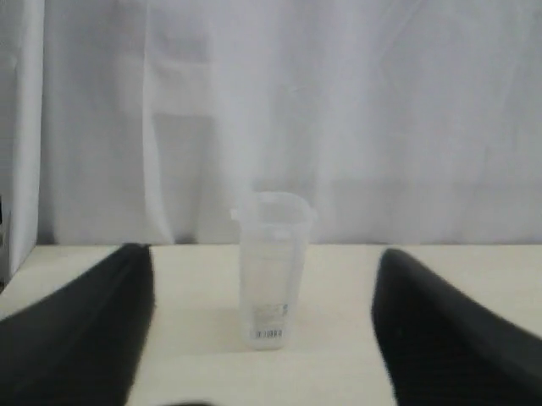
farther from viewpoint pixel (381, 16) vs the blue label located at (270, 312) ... pixel (381, 16)
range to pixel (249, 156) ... 60.7 cm
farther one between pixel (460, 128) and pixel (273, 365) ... pixel (460, 128)
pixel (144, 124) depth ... 55.6 cm
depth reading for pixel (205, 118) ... 56.8 cm
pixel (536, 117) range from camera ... 64.3 cm
